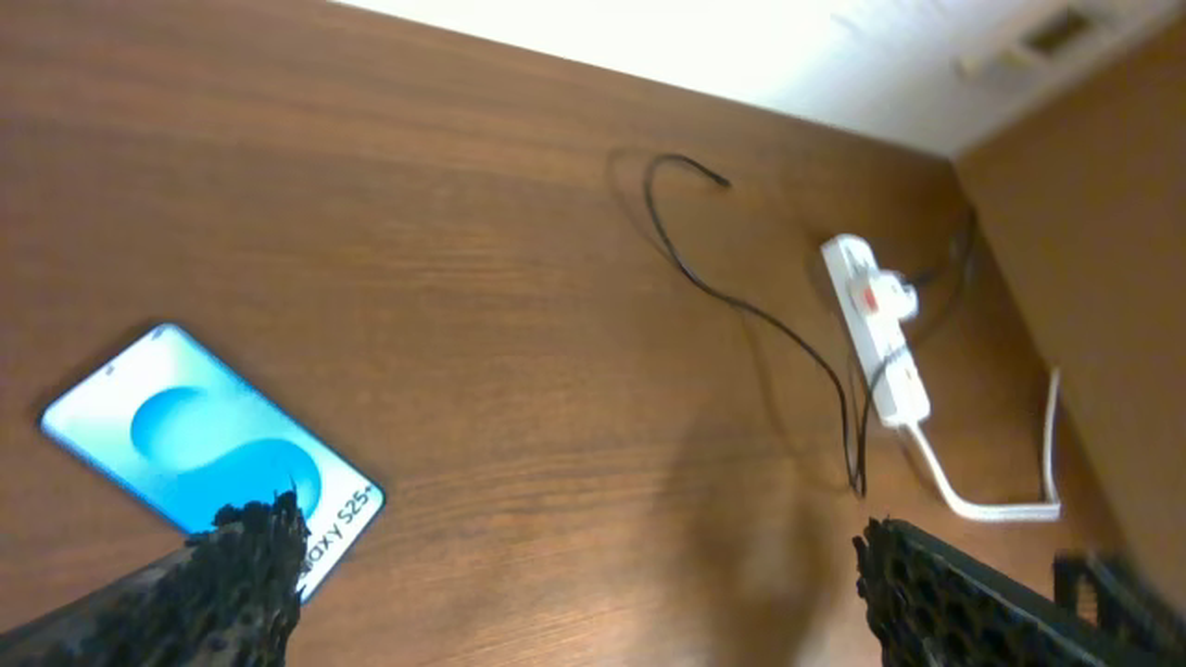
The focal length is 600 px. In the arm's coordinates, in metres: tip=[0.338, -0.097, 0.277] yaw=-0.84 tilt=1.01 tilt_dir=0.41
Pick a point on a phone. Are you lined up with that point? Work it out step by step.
Phone: pixel (162, 419)
Where the gripper would land, going straight down: (345, 614)
Error right in the image ~ -0.110 m
Error up in the image ~ 0.087 m
Image right, in the arm's axes = (cos(yaw), sin(yaw)) = (cos(-0.84), sin(-0.84)) = (0.667, -0.745)
Image up, in the arm's axes = (-sin(yaw), cos(yaw)) = (0.745, 0.667)
Move = error right * image right + error up * image up = -0.110 * (0.667, -0.745) + 0.087 * (0.745, 0.667) = (-0.009, 0.140) m
Goal = tip + move = (0.338, -0.097) + (-0.009, 0.140) = (0.329, 0.043) m
Distance to move = sqrt((-0.009)**2 + 0.140**2) = 0.140 m
Lined up (within 0.02 m)? 0.140 >= 0.02, so no
